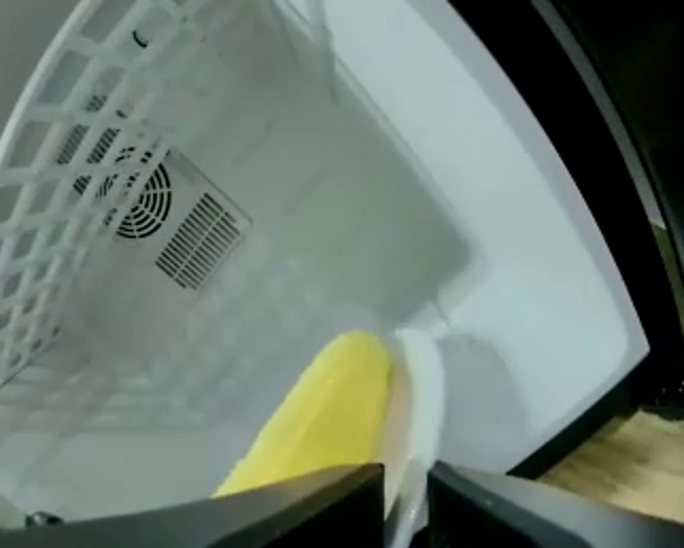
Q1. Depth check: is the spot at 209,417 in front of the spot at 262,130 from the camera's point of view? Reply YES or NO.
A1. NO

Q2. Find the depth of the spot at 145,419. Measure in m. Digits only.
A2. 0.312

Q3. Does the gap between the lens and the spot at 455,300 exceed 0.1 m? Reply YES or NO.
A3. YES

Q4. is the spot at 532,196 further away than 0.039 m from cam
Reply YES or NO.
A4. YES

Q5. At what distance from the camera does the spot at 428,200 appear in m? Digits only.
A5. 0.273

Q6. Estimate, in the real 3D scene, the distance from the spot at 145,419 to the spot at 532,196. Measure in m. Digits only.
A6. 0.397

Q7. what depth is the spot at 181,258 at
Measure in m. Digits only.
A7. 0.307

